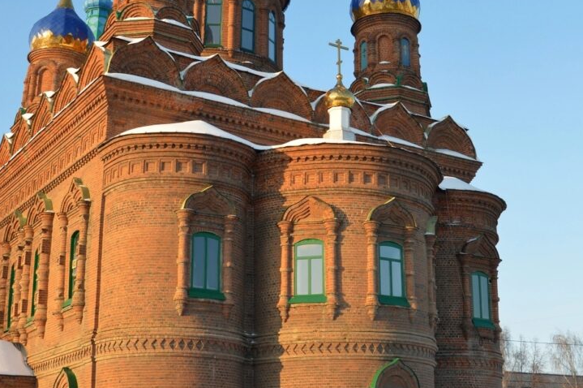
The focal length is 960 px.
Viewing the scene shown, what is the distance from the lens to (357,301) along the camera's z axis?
19.6 metres

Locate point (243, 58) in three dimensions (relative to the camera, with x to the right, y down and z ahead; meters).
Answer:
(-1.34, -3.81, 27.07)

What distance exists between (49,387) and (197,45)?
30.7 feet

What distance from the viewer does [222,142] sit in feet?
65.5

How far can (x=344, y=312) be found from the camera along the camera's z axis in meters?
19.6

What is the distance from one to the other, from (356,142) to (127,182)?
4.82 metres

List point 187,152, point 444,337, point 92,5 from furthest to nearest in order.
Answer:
point 92,5 → point 444,337 → point 187,152

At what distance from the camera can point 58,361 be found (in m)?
21.4

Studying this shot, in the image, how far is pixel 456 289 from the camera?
940 inches

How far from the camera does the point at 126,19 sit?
24.9 metres

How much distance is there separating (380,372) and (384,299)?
4.84 ft

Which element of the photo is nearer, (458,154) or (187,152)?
(187,152)

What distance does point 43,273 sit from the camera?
23.0 m

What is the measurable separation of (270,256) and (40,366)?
20.8 feet

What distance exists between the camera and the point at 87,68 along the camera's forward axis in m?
23.1

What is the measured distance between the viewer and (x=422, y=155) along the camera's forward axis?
2118cm

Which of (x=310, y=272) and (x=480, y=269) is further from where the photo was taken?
(x=480, y=269)

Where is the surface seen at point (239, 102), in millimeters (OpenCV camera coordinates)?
(-1248, -2211, 23249)

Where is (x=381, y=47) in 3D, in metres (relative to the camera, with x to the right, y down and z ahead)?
(2.84, -4.62, 30.01)

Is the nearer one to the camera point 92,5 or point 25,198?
point 25,198

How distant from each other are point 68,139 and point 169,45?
357 centimetres

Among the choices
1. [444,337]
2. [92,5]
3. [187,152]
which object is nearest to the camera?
[187,152]

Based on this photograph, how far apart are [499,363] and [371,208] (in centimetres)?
659
